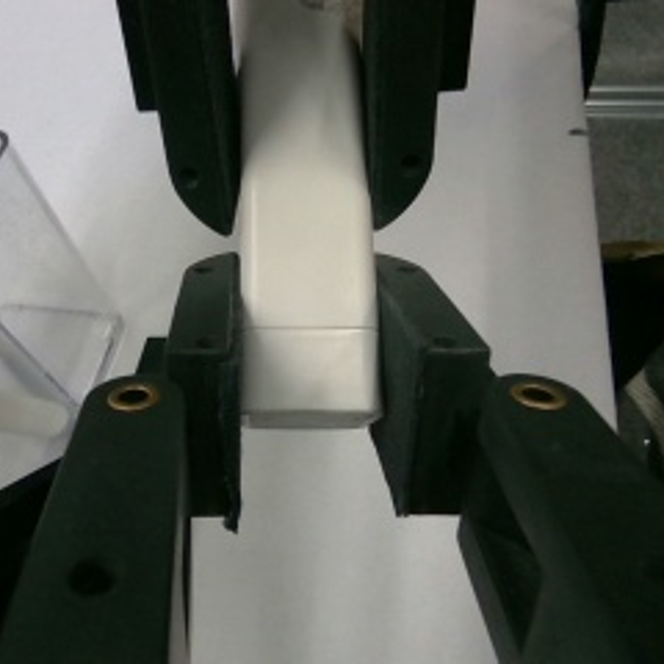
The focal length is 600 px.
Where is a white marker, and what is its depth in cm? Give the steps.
Position in the image: (308, 278)
Endpoints: (236, 216), (368, 212)
Apparent size = sqrt((368 - 236)^2 + (216 - 212)^2) = 132 px
True size ≈ 1.8 cm
Distance from the camera = focal length * true size / apparent size = 600 * 1.8 / 132 = 8.2 cm
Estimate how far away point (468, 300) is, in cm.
20.3
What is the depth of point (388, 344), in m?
0.075
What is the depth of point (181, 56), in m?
0.077
